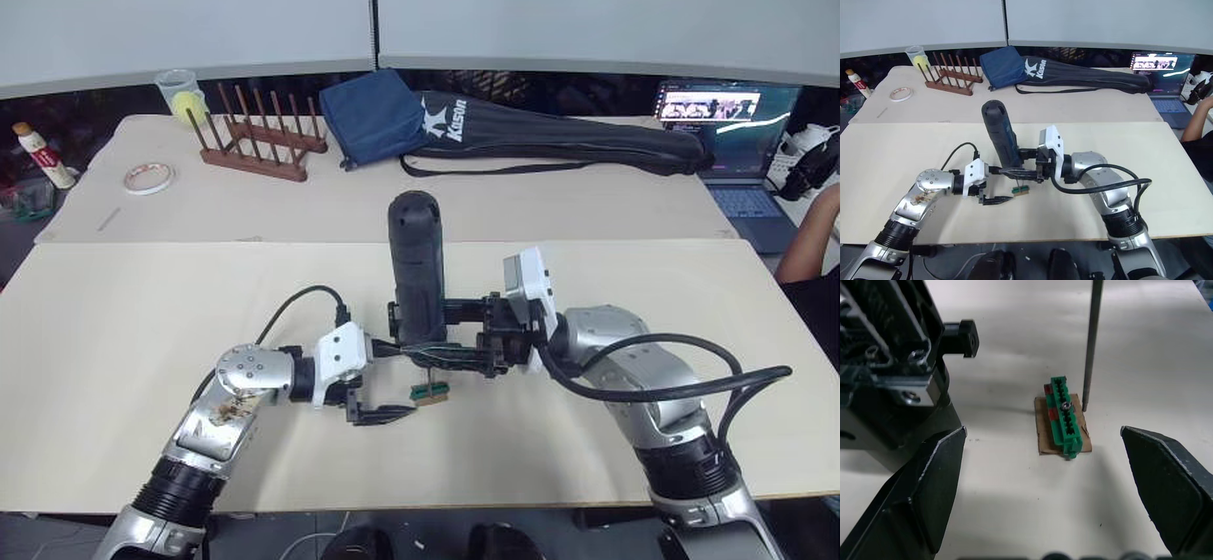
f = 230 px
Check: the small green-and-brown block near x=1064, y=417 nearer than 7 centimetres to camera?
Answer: no
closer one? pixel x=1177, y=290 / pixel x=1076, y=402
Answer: Pixel x=1076, y=402 is nearer the lens.
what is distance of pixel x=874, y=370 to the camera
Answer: I'd say 7.0 centimetres.
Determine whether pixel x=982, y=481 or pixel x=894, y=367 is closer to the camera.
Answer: It looks like pixel x=894, y=367 is nearer.
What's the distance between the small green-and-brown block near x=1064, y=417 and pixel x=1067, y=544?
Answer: About 5.6 centimetres apart.
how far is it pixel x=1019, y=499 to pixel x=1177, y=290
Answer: About 23.5 centimetres.
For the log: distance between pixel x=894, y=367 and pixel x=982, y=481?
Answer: Roughly 6.2 centimetres in a straight line.
